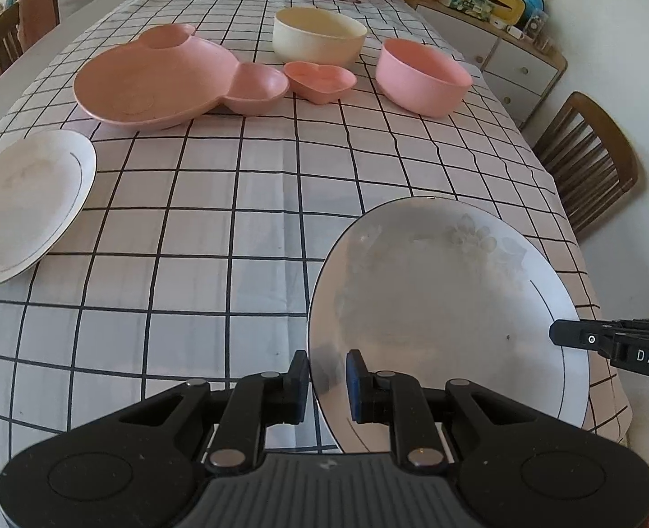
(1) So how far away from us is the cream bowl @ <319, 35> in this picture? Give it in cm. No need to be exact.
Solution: 29 centimeters.
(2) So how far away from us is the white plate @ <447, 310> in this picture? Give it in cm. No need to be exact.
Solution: 20 centimeters.
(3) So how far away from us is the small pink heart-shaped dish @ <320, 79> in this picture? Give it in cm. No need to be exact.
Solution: 32 centimeters.
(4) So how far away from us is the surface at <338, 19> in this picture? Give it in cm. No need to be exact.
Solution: 35 centimeters.
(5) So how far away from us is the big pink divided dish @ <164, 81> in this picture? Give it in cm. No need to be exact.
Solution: 29 centimeters.
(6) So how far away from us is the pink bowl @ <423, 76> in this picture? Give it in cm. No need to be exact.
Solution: 29 centimeters.
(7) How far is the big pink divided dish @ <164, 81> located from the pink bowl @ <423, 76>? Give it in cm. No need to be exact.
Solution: 27 centimeters.
